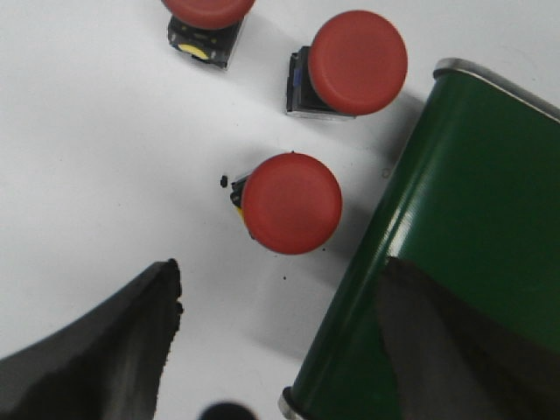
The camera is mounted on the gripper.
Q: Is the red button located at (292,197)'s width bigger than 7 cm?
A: no
